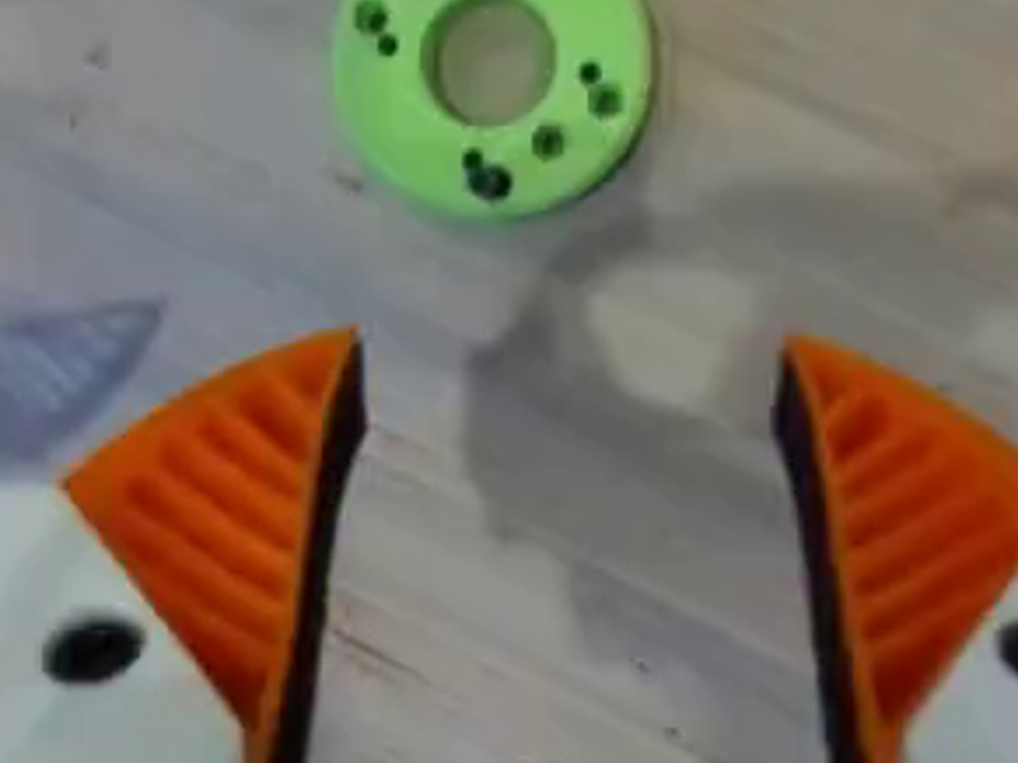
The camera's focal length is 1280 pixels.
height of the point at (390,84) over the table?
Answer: 19 millimetres.
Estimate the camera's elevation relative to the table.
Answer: 375 millimetres.
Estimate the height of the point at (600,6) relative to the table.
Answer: 19 millimetres.
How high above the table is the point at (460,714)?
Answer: 0 millimetres.
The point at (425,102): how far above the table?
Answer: 19 millimetres.
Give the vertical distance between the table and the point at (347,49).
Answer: 19 millimetres.
